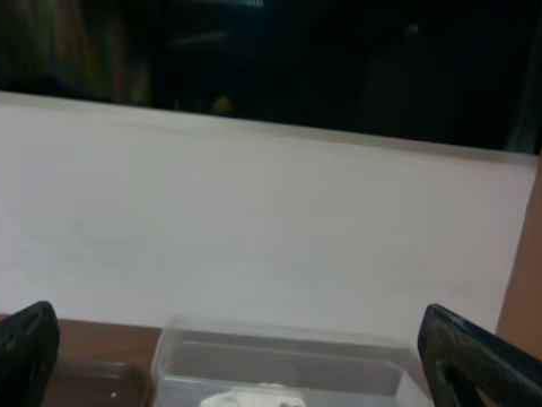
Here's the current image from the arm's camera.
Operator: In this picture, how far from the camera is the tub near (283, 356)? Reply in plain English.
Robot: The distance from the camera to the tub near (283, 356) comes out to 491 millimetres.
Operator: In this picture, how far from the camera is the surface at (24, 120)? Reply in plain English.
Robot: The distance from the camera to the surface at (24, 120) comes out to 551 millimetres.
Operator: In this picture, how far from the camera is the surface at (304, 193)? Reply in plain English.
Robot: The distance from the camera to the surface at (304, 193) comes out to 637 millimetres.
